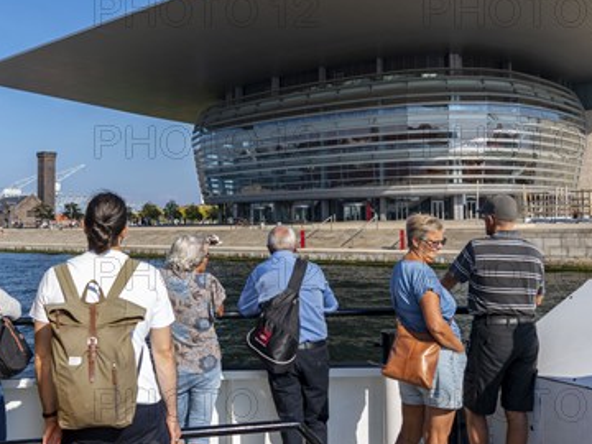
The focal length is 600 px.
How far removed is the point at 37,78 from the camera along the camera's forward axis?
52955mm

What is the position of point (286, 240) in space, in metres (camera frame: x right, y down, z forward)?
(-0.05, 0.10, 3.28)

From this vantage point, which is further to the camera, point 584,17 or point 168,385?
point 584,17

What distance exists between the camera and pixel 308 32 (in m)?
43.7

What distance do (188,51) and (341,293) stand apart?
34291 mm

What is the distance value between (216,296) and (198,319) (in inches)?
5.9

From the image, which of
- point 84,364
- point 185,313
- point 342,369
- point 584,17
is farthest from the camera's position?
point 584,17

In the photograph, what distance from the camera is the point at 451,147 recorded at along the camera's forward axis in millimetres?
45354

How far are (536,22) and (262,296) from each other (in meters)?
44.9

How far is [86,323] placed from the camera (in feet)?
5.88

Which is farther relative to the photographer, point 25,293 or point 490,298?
point 25,293

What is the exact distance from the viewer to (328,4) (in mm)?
39332

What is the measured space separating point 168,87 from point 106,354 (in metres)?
60.3

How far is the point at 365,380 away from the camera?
357cm

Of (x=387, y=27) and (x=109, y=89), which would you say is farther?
(x=109, y=89)

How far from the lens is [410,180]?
151ft

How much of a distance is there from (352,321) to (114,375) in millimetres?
13686

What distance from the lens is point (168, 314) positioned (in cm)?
204

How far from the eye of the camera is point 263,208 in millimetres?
53973

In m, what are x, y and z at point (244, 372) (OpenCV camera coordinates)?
(-0.29, 0.83, 3.35)

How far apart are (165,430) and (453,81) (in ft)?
154

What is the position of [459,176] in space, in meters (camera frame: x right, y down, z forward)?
(12.19, -3.45, 45.50)

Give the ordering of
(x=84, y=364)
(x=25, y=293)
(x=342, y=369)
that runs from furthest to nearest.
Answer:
(x=25, y=293)
(x=342, y=369)
(x=84, y=364)
